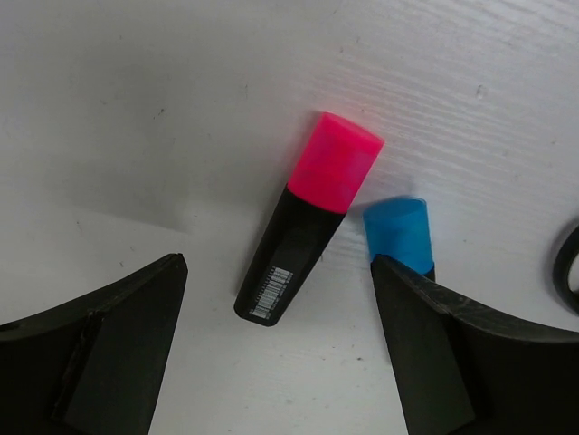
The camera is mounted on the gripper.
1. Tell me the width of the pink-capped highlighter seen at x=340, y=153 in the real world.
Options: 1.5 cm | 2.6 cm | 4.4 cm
2.6 cm
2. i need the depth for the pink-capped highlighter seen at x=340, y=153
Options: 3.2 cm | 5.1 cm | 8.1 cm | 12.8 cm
12.8 cm
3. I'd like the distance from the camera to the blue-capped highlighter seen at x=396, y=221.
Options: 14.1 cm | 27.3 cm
14.1 cm
